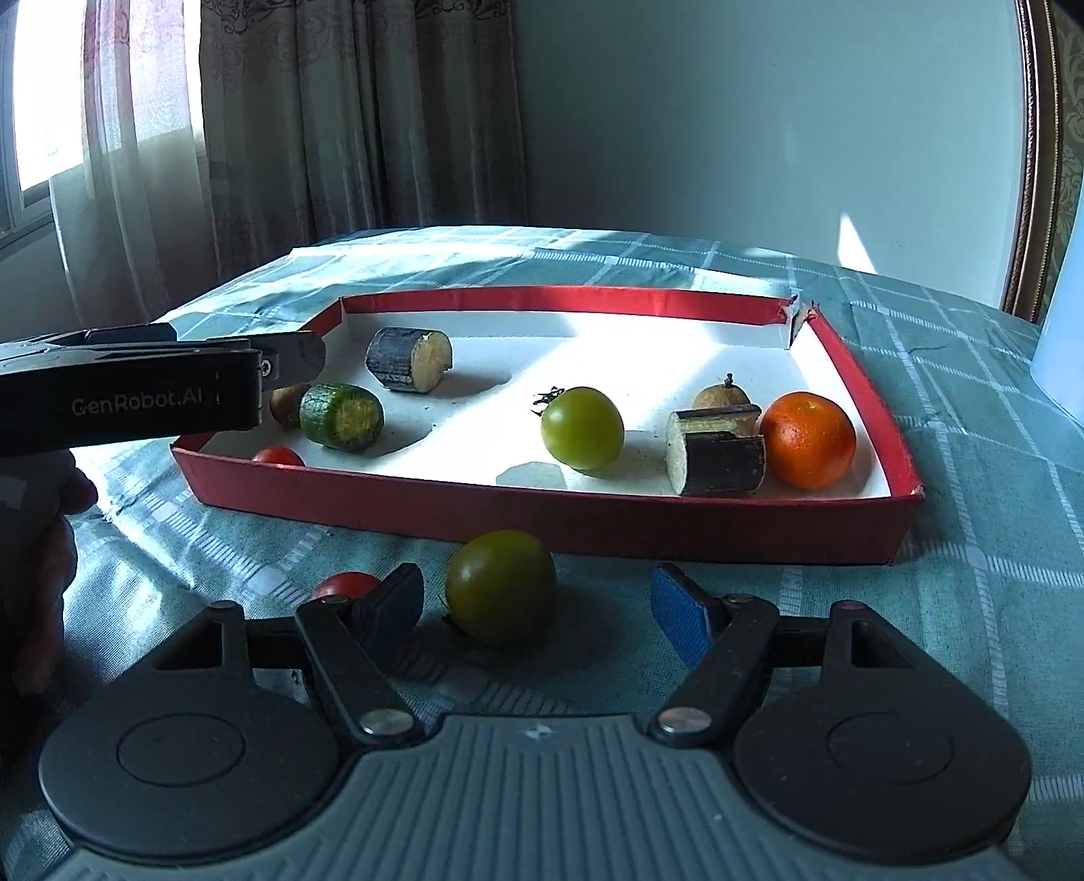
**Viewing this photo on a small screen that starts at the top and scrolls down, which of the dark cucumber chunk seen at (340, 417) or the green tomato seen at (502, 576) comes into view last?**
the green tomato

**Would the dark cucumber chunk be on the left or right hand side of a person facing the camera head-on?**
right

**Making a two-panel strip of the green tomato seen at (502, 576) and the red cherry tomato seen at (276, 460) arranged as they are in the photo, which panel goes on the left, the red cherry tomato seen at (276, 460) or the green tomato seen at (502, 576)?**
the red cherry tomato

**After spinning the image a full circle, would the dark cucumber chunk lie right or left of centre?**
left

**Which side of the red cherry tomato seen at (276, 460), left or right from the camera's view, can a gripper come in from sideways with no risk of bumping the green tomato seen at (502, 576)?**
left

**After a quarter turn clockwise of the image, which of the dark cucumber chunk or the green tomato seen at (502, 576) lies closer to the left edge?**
the green tomato

